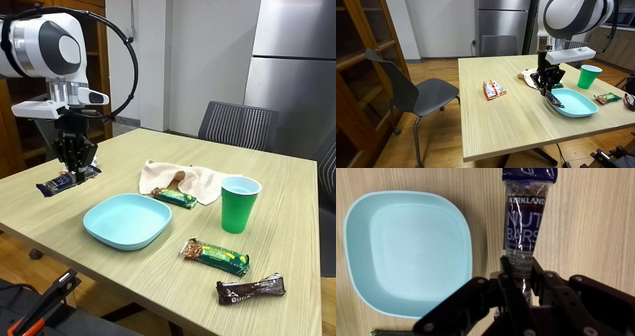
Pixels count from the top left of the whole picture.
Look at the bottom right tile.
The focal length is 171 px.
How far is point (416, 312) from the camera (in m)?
0.28
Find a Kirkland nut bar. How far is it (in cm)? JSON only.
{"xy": [525, 220], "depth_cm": 13.5}
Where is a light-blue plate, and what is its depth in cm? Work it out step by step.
Location: (417, 249)
Opposite edges: (406, 191), (410, 318)
Apparent size = √((410 − 406)² + (318 − 191)²) = 127 px
Real size ≈ 19.0 cm
Distance from the camera = focal length × real size / apparent size = 171 × 19.0 / 127 = 25.6 cm
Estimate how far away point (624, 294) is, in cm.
10.2
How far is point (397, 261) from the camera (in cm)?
27.8
